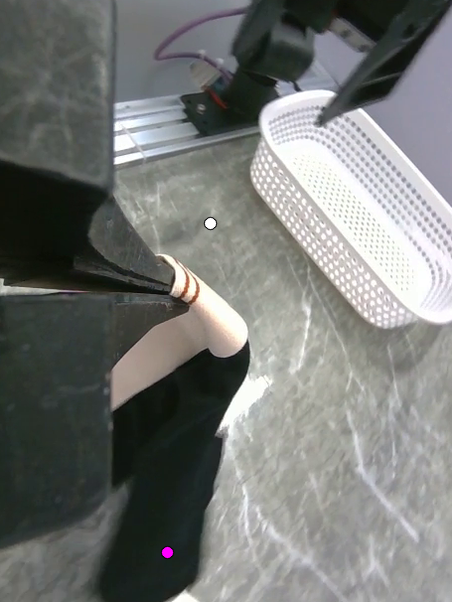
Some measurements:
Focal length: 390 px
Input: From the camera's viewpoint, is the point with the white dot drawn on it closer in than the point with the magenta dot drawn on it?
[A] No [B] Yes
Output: [A]
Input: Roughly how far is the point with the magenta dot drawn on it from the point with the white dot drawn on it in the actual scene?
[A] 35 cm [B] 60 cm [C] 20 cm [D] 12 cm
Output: [A]
